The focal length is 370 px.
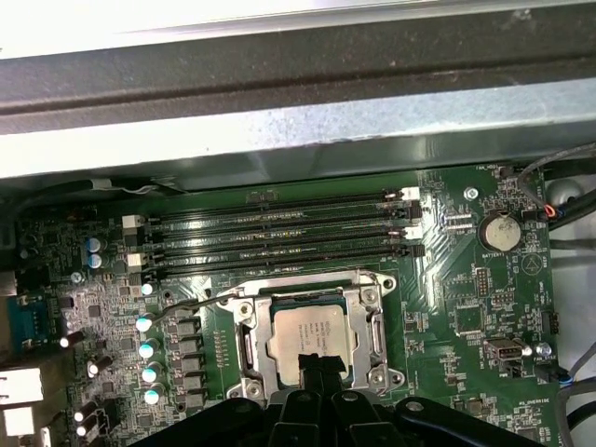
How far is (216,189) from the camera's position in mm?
205

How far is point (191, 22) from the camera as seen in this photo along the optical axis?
0.222 meters

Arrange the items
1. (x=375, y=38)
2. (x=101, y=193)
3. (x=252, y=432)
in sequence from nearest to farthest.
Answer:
(x=375, y=38)
(x=252, y=432)
(x=101, y=193)

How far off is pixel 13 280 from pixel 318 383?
0.536 feet

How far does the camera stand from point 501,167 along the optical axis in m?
0.208

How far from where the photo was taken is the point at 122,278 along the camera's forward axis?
20.9 cm

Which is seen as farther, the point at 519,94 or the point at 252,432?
the point at 252,432

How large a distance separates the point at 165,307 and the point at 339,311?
9.9 centimetres

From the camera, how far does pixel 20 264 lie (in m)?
0.194

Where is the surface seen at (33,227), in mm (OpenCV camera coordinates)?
(-150, 0, 208)

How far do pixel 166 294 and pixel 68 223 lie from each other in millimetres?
69

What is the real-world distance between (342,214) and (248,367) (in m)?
0.101

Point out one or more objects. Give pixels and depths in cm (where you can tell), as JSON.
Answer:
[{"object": "coin battery", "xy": [498, 230], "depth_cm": 20.4}, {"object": "thin wire locking lever", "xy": [186, 306]}, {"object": "cpu cover", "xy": [250, 328], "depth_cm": 20.7}]

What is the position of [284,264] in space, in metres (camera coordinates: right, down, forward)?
(-0.008, 0.021, 0.208)

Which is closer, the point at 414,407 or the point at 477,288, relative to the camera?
the point at 414,407

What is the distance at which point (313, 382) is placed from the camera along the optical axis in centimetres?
13.2

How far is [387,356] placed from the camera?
212mm

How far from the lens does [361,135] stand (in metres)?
0.061
